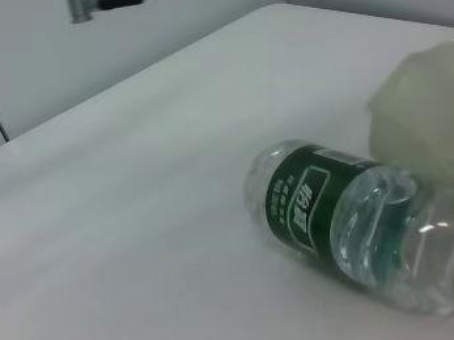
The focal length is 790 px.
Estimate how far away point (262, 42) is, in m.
0.81
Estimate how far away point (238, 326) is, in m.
0.42
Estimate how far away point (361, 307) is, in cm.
39.6
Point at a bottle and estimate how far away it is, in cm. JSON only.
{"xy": [398, 234], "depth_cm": 35.5}
